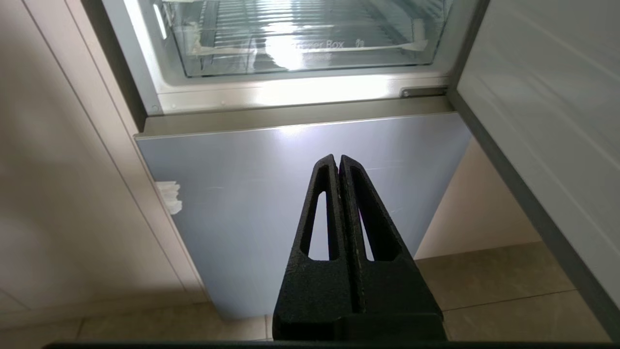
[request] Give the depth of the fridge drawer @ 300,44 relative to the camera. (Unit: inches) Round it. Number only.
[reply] 21
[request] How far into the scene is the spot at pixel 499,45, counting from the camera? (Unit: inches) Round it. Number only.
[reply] 17
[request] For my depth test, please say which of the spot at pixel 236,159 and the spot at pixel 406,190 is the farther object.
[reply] spot at pixel 406,190
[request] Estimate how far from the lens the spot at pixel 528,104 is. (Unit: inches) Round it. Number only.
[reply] 16
